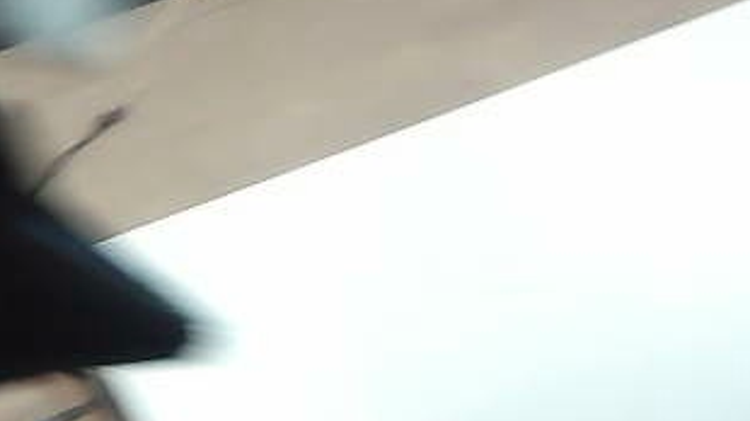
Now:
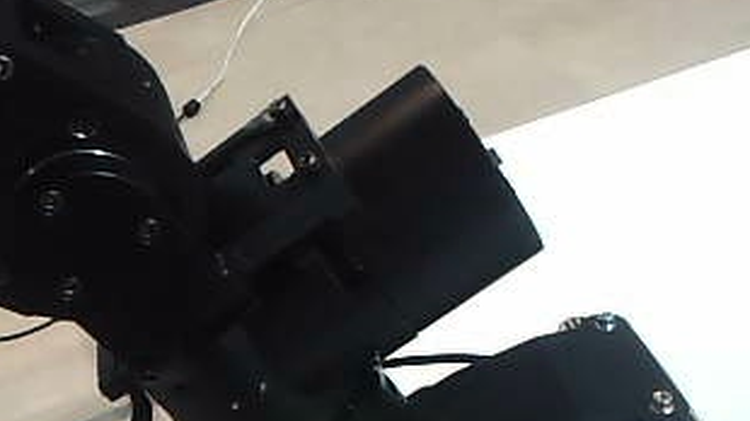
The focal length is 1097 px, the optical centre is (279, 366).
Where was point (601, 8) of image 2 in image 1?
[514, 6]
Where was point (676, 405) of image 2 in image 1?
moved
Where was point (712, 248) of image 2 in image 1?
[599, 237]
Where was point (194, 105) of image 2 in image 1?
[117, 112]
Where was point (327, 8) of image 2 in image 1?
[248, 12]
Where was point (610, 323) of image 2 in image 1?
moved
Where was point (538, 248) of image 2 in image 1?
moved
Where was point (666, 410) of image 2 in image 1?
moved
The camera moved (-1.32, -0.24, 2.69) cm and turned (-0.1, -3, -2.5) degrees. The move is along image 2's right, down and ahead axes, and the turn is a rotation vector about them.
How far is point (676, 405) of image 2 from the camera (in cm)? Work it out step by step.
Same point in image 1: it moved, so can't triangulate
Estimated depth ≈ 32.5 cm
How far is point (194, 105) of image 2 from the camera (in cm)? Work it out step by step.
Same point in image 1: (117, 112)
Lens distortion: small
Without the rotation = (117, 112) rotated by (0.1, 3, 2.5) degrees = (186, 106)
Parallax in x = 186 - 194 = -8 px, too small to triangulate
Estimated depth ≈ 231.8 cm
